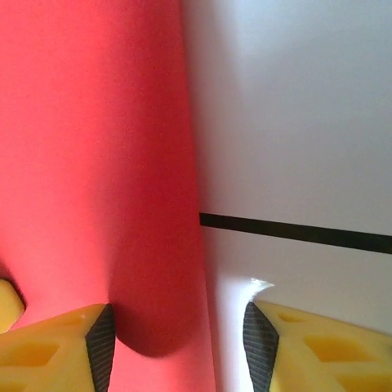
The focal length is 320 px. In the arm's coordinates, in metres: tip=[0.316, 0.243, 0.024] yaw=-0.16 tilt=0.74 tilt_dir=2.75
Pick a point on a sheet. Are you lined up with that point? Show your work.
Sheet: at (77, 163)
Spot straight below the gripper: (181, 318)
Error right in the picture ≈ -0.027 m
Error up in the picture ≈ 0.044 m
Picture right, in the arm's axes = (cos(yaw), sin(yaw)) = (cos(-0.16), sin(-0.16)) = (0.987, -0.159)
Picture up, in the arm's axes = (-sin(yaw), cos(yaw)) = (0.159, 0.987)
Move = error right × picture right + error up × picture up = -0.027 × (0.987, -0.159) + 0.044 × (0.159, 0.987) = (-0.020, 0.048) m
Target = tip + move = (0.316, 0.243) + (-0.020, 0.048) = (0.296, 0.291) m
Distance to move = √((-0.020)² + 0.048²) = 0.052 m
Lined up (within 0.02 m)? 0.052 ≥ 0.02, so no
